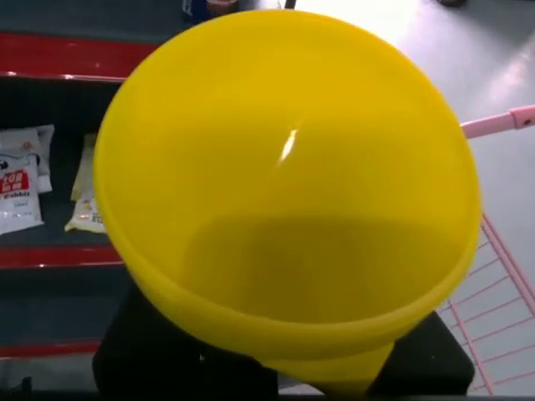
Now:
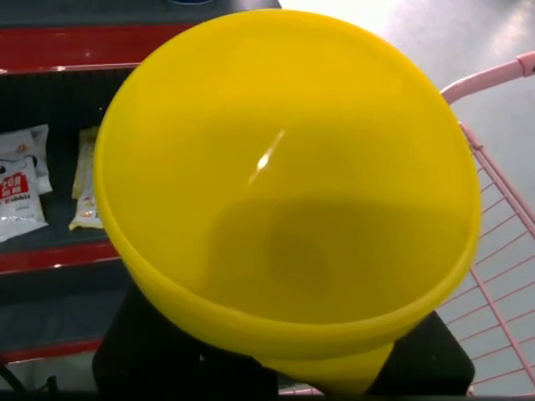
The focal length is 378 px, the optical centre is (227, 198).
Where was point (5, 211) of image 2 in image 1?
[3, 206]
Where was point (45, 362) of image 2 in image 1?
[21, 361]
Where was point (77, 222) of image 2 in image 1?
[73, 223]
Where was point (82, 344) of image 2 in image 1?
[62, 347]
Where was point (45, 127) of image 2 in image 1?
[51, 127]
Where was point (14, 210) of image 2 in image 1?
[12, 206]
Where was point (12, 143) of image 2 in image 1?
[17, 140]
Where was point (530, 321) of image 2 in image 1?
[507, 365]
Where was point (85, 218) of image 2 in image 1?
[81, 221]
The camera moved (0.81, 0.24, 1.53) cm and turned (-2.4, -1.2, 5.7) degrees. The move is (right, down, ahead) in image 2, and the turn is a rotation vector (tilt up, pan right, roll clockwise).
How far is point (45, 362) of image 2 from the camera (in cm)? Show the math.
Match in image 1: (21, 361)
Lens distortion: small
Without the rotation = (21, 361) rotated by (2.4, 1.2, -5.7) degrees = (51, 360)
Disparity in x = 51 - 45 = 6 px, too small to triangulate
Depth by eye ≈ 99.0 cm
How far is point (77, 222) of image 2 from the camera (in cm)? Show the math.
Match in image 1: (73, 223)
Lens distortion: small
Without the rotation = (73, 223) rotated by (2.4, 1.2, -5.7) degrees = (85, 222)
Disparity in x = 85 - 77 = 8 px, too small to triangulate
Depth by eye ≈ 66.2 cm
